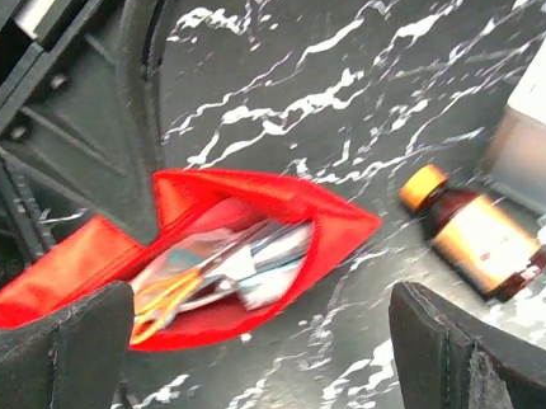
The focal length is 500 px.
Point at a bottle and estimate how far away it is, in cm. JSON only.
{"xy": [474, 235], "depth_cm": 30.8}
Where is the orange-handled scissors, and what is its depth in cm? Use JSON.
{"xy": [178, 288], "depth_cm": 25.1}
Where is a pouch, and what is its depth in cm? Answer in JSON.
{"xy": [198, 200], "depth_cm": 23.1}
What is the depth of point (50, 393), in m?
0.094
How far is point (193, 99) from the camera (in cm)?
41.9
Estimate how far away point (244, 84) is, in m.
0.413
